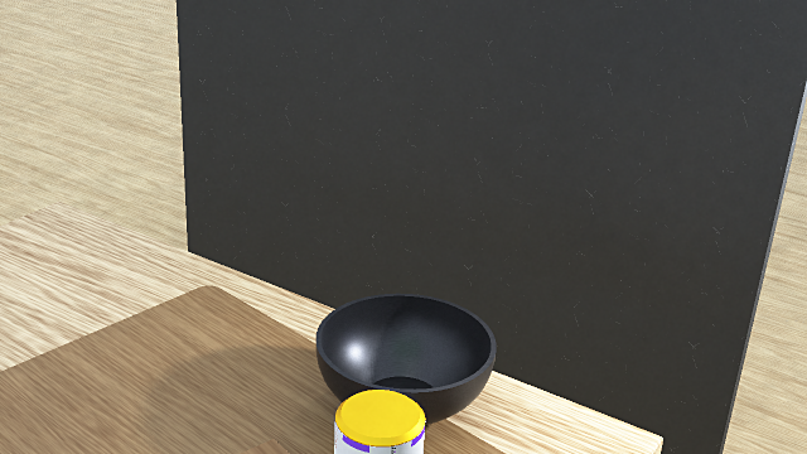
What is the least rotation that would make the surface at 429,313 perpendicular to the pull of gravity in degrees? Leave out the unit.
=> 81
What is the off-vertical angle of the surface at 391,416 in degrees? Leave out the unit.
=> 90
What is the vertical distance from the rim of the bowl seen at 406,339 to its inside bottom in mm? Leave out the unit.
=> 66
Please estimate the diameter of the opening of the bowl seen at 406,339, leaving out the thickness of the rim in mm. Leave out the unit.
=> 154
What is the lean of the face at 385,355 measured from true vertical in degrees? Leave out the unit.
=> 49
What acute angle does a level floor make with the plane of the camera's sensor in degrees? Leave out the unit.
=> 63
